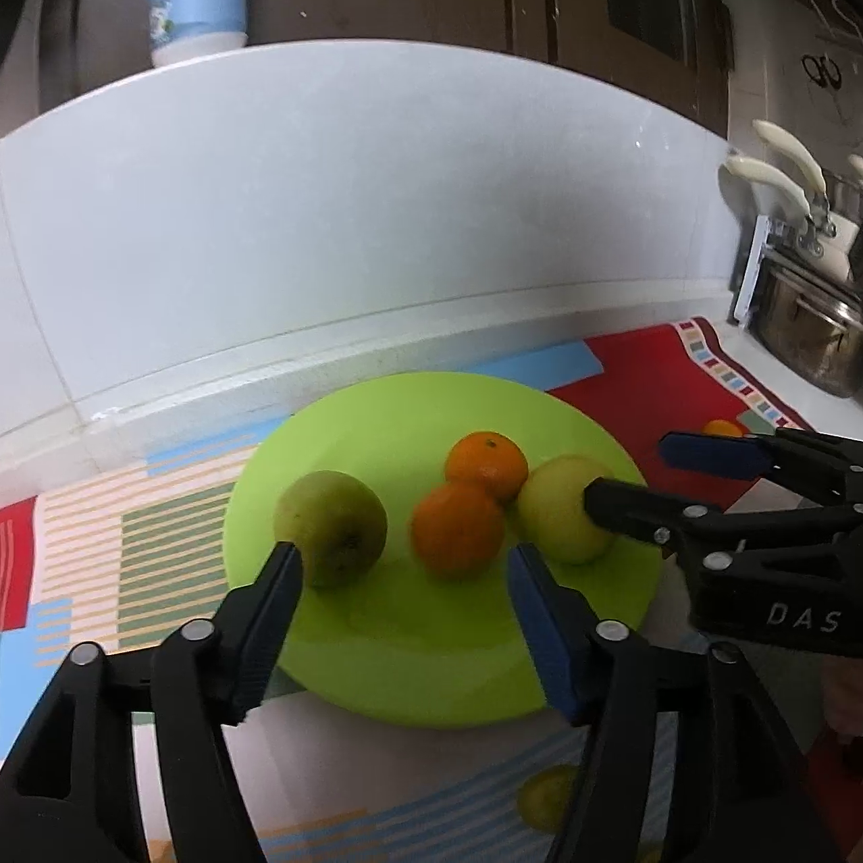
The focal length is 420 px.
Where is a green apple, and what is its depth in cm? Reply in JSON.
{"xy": [331, 527], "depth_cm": 15.8}
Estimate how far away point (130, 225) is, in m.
0.168
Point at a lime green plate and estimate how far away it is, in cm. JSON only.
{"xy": [409, 634], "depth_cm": 15.9}
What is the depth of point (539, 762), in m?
0.118
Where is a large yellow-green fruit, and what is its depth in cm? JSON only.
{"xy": [557, 509], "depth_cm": 15.9}
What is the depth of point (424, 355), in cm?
28.5
